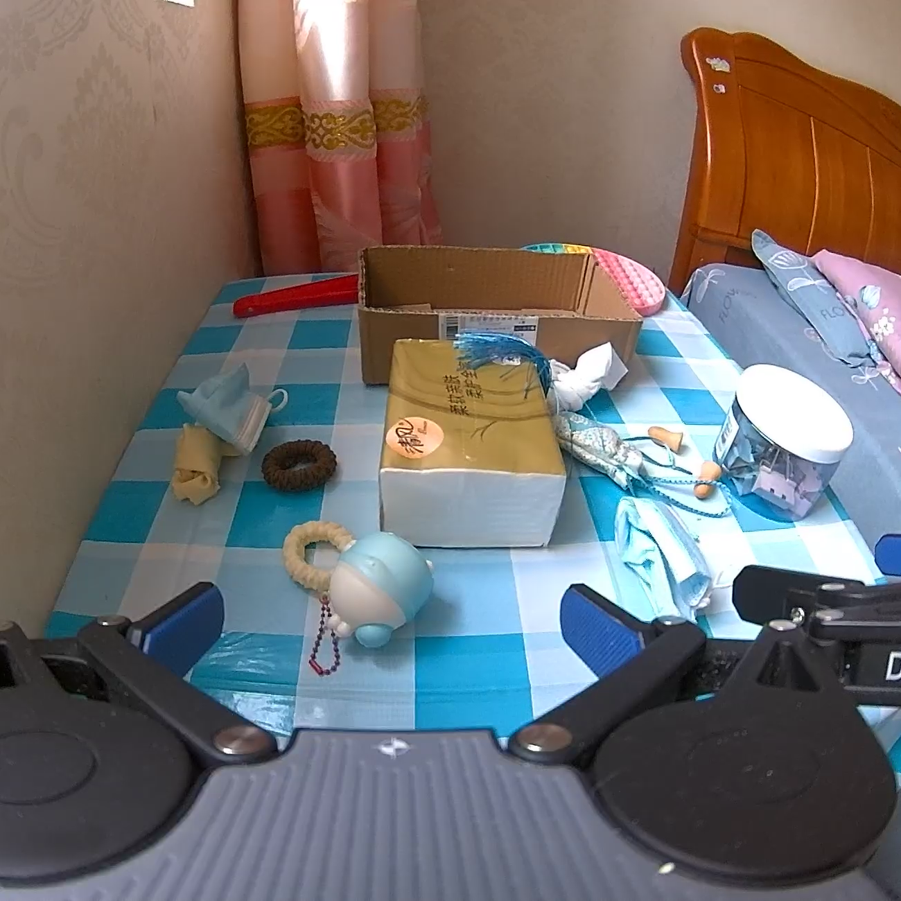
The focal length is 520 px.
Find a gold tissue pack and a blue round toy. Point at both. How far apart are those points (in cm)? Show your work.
Gold tissue pack: at (468, 444), depth ≈ 26.2 cm
Blue round toy: at (382, 586), depth ≈ 22.5 cm
Difference across the image ≈ 7.8 cm
Depth difference = 26.2 − 22.5 = 3.7 cm
Distance = √(difference across the image² + depth difference²) = √(7.8² + 3.7²) = 8.6 cm
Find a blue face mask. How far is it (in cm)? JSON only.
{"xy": [659, 555], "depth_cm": 24.4}
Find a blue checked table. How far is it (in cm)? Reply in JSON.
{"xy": [455, 666], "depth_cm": 23.6}
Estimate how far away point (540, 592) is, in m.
0.265
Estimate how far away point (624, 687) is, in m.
0.070
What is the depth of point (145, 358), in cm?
39.4
